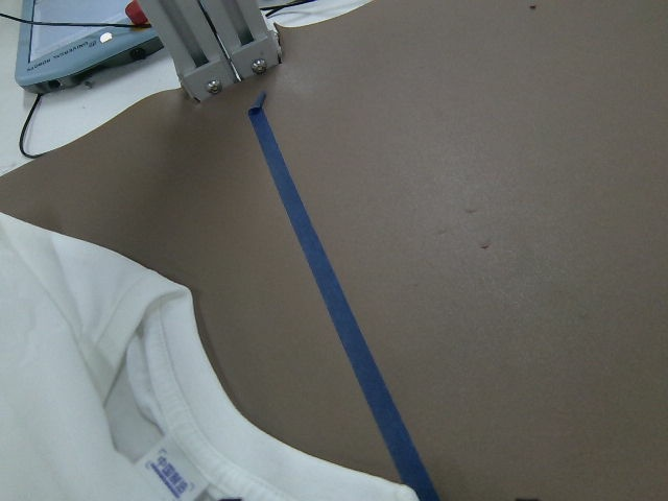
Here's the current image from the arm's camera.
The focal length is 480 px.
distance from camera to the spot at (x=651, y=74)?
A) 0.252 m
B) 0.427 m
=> A
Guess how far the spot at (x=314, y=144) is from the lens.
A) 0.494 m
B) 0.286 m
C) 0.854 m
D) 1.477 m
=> B
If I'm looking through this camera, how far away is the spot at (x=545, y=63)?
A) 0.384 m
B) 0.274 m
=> B
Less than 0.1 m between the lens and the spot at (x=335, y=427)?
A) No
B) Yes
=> A
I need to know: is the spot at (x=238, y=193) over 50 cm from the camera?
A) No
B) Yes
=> A
